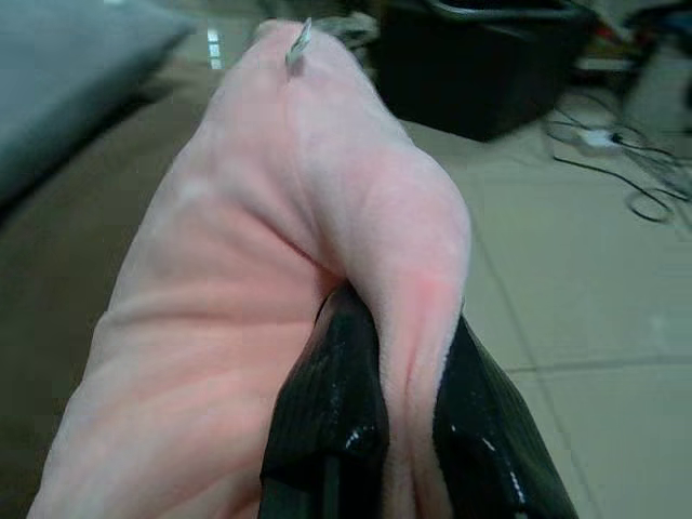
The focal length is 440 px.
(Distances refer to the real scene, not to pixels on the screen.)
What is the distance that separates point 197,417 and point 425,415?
50mm

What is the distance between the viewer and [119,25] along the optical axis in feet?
1.515

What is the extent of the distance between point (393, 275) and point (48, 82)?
47.2cm

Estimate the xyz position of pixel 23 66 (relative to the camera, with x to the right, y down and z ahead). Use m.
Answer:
(-0.287, -0.172, 0.385)

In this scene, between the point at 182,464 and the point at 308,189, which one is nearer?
the point at 182,464

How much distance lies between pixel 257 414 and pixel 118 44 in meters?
0.511

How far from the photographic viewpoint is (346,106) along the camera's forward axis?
129 mm

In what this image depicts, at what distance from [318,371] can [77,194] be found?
0.432m

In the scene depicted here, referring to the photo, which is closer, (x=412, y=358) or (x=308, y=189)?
(x=412, y=358)

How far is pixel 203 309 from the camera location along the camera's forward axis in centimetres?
11.2

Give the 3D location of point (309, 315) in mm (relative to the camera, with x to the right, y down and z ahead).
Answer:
(-10, 13, 106)

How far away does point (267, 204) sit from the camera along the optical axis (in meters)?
0.114

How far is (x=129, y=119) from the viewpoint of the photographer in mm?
502

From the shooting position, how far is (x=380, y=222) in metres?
0.080

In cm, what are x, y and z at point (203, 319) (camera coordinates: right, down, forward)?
(-3.7, 1.4, 11.1)

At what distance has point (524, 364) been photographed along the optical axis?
0.856 meters

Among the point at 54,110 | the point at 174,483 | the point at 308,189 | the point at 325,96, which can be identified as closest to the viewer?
the point at 174,483

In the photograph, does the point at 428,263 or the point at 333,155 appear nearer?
the point at 428,263

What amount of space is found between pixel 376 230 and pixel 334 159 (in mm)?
33

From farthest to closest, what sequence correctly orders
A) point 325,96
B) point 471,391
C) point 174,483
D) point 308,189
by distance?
point 325,96, point 308,189, point 174,483, point 471,391

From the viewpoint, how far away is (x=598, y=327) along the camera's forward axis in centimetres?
92.3

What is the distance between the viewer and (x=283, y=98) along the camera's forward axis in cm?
13.4

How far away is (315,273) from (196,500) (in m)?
0.052
